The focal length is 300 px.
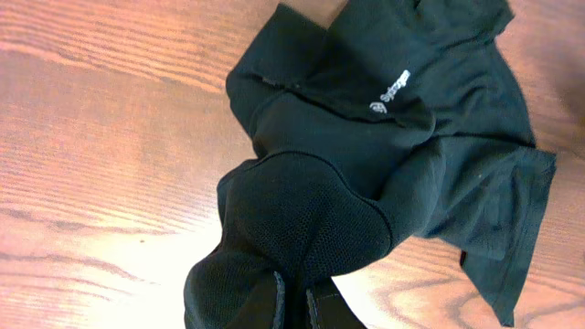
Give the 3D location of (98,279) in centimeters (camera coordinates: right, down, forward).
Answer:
(-23.9, 13.9, 35.8)

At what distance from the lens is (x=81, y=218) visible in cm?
35.8

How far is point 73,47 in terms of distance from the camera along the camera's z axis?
362 millimetres

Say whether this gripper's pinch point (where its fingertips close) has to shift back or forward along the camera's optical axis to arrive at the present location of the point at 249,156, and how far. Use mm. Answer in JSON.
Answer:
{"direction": "forward", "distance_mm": 278}

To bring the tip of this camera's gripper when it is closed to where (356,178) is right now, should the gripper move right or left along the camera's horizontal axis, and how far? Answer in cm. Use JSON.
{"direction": "right", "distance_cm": 6.8}

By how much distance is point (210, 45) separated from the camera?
1.221 feet

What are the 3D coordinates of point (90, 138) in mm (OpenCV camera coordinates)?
(-249, -32, 361)

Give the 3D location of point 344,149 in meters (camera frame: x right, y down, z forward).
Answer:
(0.054, -0.017, 0.324)

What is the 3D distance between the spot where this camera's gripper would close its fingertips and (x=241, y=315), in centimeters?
3.7

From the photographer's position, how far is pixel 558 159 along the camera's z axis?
0.40m

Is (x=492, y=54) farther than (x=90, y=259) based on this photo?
Yes

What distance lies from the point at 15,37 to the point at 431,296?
613mm

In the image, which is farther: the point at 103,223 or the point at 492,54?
the point at 492,54

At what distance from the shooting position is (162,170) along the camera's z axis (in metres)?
0.36

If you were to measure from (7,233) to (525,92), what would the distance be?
2.238 ft

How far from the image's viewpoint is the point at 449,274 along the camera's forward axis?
38.7 cm

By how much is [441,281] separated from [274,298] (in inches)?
15.56

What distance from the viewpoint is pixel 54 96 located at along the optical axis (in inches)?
14.13

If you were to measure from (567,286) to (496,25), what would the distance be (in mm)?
362

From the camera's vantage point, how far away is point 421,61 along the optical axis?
1.248ft

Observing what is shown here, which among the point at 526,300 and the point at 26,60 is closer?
the point at 26,60

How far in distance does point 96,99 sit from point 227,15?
193mm

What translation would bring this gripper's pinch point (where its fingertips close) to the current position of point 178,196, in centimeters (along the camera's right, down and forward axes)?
(-14.2, 0.6, 27.1)

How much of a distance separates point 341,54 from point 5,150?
1.397 feet

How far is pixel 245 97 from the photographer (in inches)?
14.15
